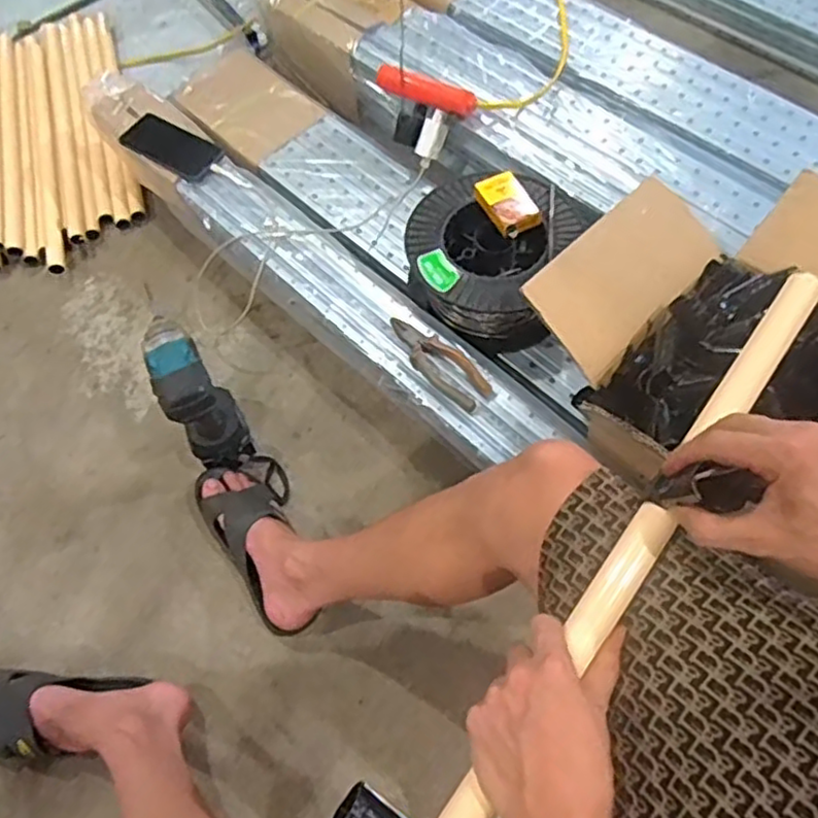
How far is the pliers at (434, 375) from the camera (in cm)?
88.9
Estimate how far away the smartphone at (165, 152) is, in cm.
108.8
